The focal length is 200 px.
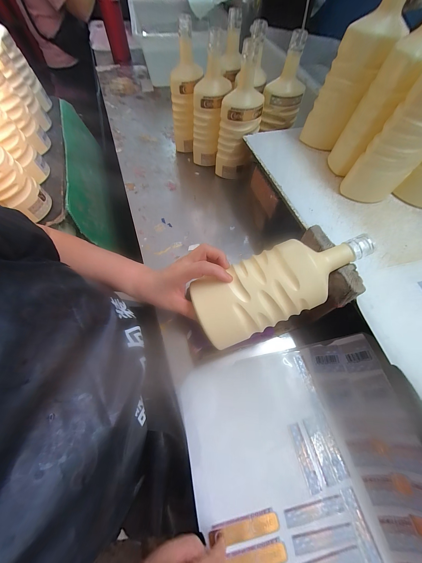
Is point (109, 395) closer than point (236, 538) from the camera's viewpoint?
Yes

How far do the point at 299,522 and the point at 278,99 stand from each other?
0.747m

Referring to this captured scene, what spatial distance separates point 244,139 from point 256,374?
0.490 meters

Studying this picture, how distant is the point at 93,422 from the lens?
19.3 centimetres

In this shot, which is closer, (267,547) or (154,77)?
(267,547)

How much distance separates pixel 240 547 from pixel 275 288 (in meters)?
0.333

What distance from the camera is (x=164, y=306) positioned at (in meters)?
0.302

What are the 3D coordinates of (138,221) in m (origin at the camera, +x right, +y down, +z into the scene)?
(-0.176, -0.146, 0.494)

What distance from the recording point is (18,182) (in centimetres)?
39.7

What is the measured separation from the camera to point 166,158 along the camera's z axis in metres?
0.579

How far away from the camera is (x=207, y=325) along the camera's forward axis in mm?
286

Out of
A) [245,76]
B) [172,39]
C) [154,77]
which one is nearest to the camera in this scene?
[245,76]

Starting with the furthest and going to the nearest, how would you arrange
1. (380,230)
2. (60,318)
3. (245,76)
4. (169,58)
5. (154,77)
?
(154,77)
(169,58)
(245,76)
(380,230)
(60,318)

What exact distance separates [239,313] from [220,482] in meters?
0.244

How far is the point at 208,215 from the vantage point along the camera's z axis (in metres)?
0.510

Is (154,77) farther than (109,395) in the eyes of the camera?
Yes

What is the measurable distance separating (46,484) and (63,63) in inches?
55.83

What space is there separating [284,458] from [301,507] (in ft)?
0.177

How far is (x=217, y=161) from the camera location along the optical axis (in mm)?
529

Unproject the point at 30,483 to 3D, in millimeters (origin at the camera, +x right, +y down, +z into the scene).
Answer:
(-136, 152, 154)

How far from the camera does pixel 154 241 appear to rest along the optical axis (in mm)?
465

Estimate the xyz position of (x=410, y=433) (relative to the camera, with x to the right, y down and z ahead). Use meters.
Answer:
(0.249, 0.190, 0.255)

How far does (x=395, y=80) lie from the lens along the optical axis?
0.304m
